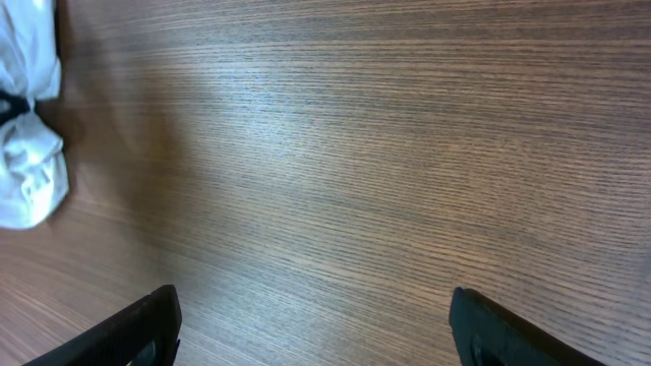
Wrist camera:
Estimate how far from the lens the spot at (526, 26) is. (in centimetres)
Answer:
It's roughly 15.5 cm from the lens.
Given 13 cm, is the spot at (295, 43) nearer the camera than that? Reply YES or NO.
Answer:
NO.
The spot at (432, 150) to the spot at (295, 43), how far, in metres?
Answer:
Straight line: 0.109 m.
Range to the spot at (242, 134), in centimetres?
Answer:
23.5 cm.
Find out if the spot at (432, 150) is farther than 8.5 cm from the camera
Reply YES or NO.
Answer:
YES.
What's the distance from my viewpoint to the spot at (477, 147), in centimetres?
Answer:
The camera is 17.0 cm from the spot at (477, 147).
